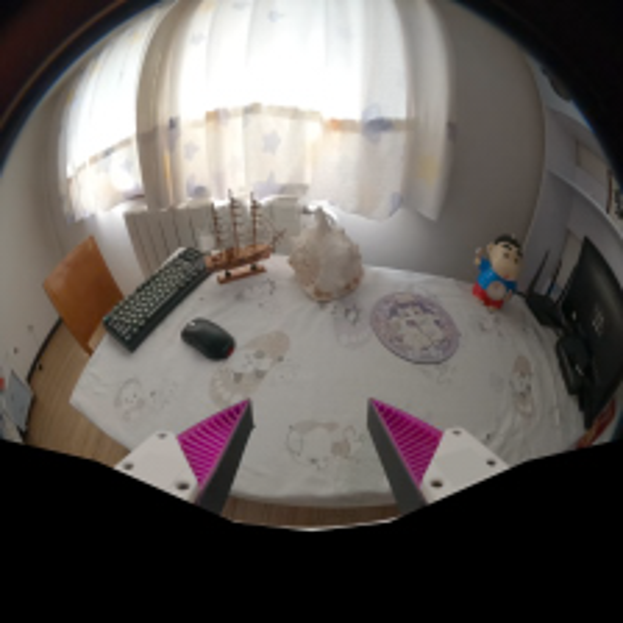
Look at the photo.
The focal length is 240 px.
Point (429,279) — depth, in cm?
I'd estimate 67.0 centimetres.

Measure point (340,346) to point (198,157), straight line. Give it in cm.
roughly 85.9 centimetres

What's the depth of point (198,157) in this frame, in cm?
72.1 centimetres, roughly.

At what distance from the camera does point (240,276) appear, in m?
Maybe 0.622 metres.

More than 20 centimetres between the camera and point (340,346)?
yep

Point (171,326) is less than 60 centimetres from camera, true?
yep

